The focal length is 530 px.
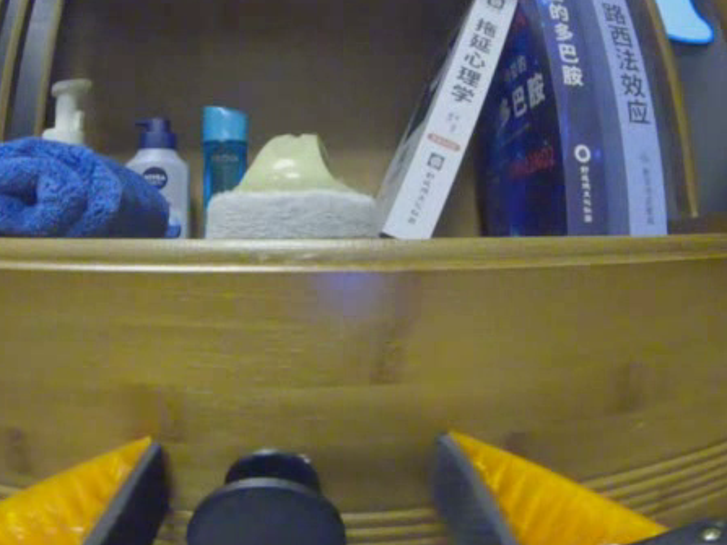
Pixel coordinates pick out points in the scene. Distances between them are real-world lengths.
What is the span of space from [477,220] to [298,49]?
28.3 centimetres

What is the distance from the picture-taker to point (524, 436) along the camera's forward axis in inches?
6.59

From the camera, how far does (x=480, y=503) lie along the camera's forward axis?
0.369 feet

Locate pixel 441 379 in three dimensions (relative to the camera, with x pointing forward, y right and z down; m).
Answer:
(0.164, 0.025, 0.039)

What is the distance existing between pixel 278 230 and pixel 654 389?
15.9 cm

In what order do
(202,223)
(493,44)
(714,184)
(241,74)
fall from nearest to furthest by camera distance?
(493,44) → (202,223) → (241,74) → (714,184)

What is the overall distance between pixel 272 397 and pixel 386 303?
0.05 metres

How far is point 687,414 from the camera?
6.96 inches

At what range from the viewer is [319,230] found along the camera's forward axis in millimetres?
201

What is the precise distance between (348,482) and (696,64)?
85.8cm

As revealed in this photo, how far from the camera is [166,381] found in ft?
0.50

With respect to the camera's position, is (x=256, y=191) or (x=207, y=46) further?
(x=207, y=46)

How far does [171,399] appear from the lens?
0.501 feet

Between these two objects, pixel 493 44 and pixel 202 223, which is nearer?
pixel 493 44

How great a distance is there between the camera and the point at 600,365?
171mm

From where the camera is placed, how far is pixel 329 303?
16.0 centimetres

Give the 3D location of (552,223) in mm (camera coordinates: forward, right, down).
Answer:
(380, 142, -40)

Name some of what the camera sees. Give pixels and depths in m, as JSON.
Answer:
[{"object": "round dark knob", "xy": [264, 524], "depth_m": 0.119}, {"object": "pale sponge-like block", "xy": [293, 209], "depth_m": 0.199}]
